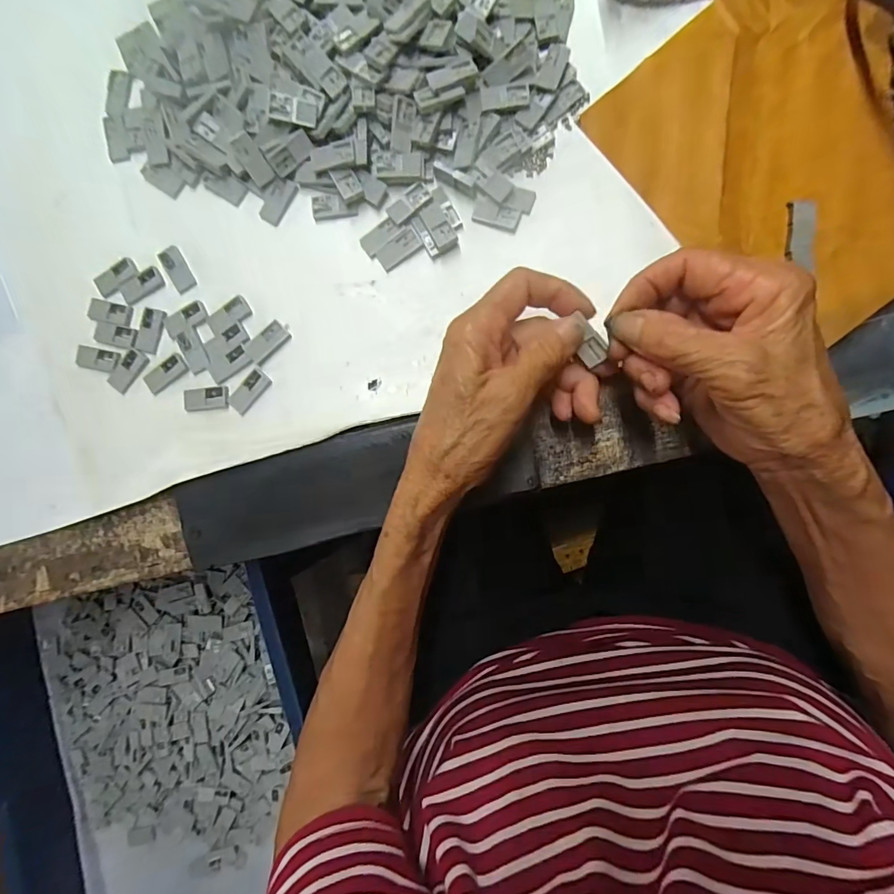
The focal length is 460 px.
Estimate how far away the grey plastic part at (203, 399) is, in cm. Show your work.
Edge pixels: (183, 401), (228, 397)
Real span ~ 2.8 cm
Apparent span = sqrt((228 - 183)**2 + (401 - 397)**2) = 45 px
Distance = focal length * real span / apparent span = 460 * 2.8 / 45 = 28.6 cm
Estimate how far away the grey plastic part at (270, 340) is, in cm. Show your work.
Edge pixels: (244, 365), (287, 329)
Real span ~ 3.5 cm
Apparent span = sqrt((287 - 244)**2 + (365 - 329)**2) = 56 px
Distance = focal length * real span / apparent span = 460 * 3.5 / 56 = 28.8 cm
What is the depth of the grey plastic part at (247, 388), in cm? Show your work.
Edge pixels: (265, 373), (233, 409)
Real span ~ 3.0 cm
Apparent span = sqrt((265 - 233)**2 + (409 - 373)**2) = 48 px
Distance = focal length * real span / apparent span = 460 * 3.0 / 48 = 28.8 cm
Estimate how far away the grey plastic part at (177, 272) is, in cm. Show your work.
Edge pixels: (165, 248), (189, 290)
Real span ~ 3.1 cm
Apparent span = sqrt((189 - 165)**2 + (290 - 248)**2) = 48 px
Distance = focal length * real span / apparent span = 460 * 3.1 / 48 = 29.7 cm
